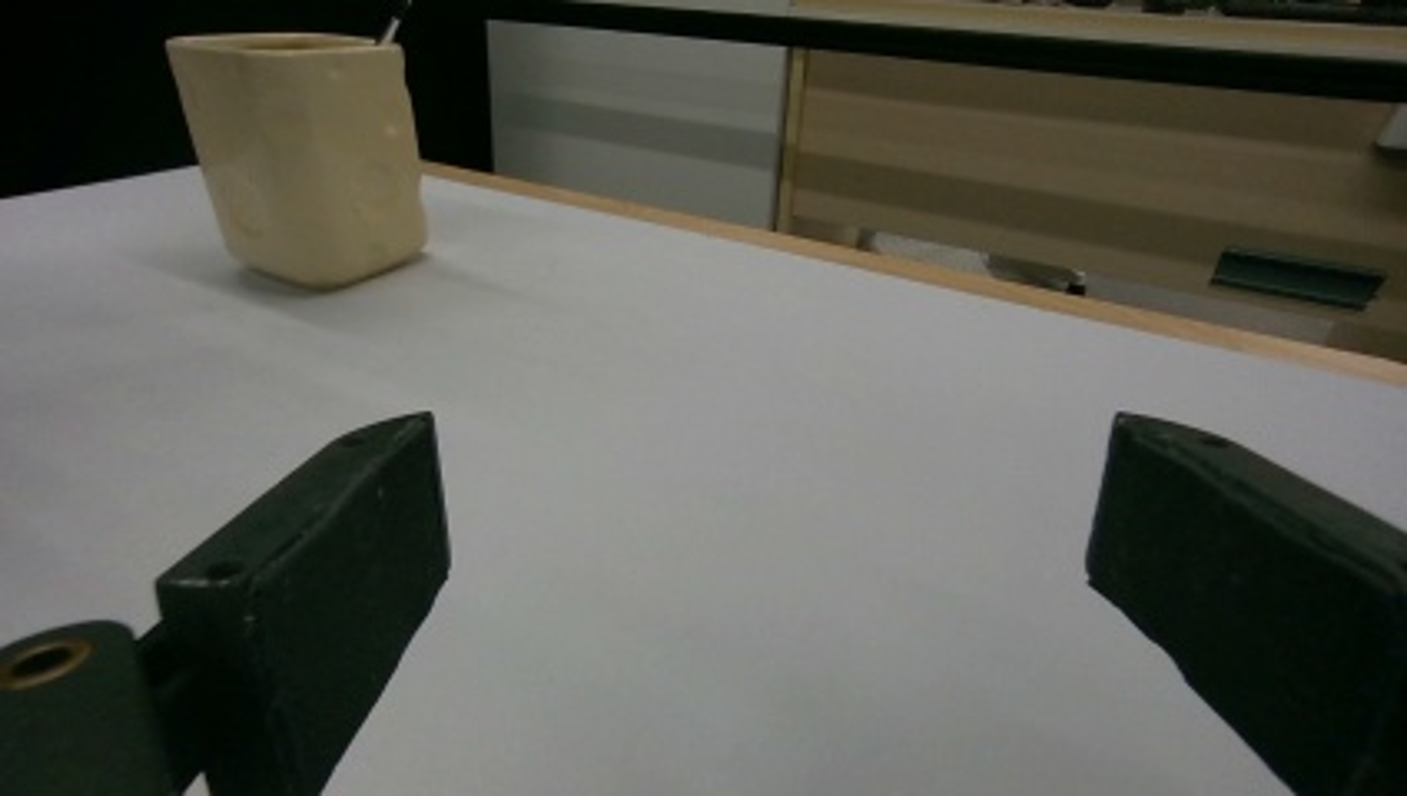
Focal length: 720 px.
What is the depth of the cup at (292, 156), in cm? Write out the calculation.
Physical span ≈ 10.1 cm
Edges: (204, 171), (417, 136)
Span in pixels = sqrt((417 - 204)^2 + (171 - 136)^2) = 216 px
Depth = focal length * physical span / span in pixels = 720 * 10.1 / 216 = 33.7 cm
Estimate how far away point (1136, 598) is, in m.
0.09
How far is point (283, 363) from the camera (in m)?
0.30
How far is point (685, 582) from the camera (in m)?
0.20
